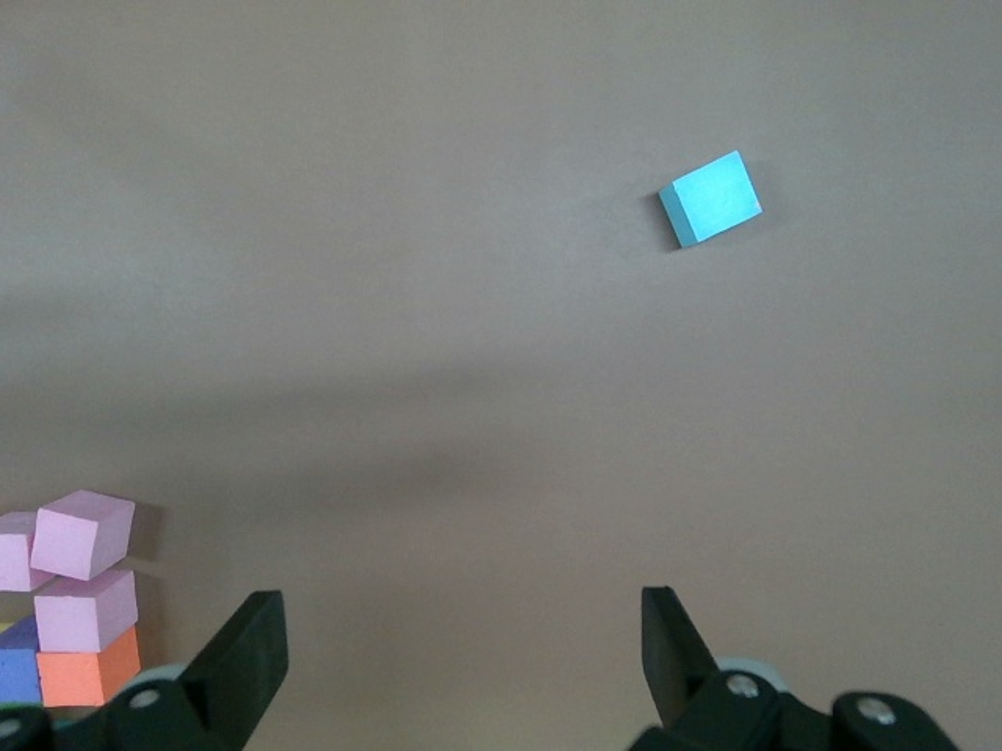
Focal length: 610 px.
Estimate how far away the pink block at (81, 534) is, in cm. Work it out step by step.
Physical size ≈ 8.7 cm
Opposite edges: (74, 578), (89, 492)
Size in the image = √((89 − 74)² + (578 − 492)²) = 87 px
Depth = focal length × physical size / size in the image = 610 × 8.7 / 87 = 61.0 cm
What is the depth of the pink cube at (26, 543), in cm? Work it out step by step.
Physical size ≈ 8.3 cm
Opposite edges: (26, 512), (26, 590)
Size in the image = 590 − 512 = 78 px
Depth = focal length × physical size / size in the image = 610 × 8.3 / 78 = 64.9 cm
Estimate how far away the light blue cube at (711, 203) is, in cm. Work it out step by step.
Physical size ≈ 5.8 cm
Opposite edges: (697, 169), (724, 231)
Size in the image = √((724 − 697)² + (231 − 169)²) = 68 px
Depth = focal length × physical size / size in the image = 610 × 5.8 / 68 = 52.0 cm
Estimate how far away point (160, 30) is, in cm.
57.1
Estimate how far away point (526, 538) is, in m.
0.63
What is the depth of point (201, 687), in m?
0.11
